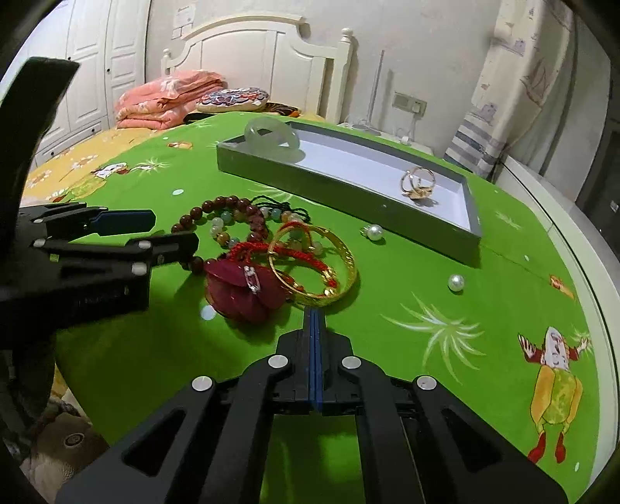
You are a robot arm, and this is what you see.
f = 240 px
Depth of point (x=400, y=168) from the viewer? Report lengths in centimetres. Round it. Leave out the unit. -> 32
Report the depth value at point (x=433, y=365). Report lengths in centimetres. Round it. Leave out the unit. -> 12
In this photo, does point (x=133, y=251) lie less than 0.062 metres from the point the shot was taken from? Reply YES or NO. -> NO.
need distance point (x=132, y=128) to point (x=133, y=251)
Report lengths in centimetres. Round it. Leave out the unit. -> 166
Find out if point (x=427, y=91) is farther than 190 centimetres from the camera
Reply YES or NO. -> NO.
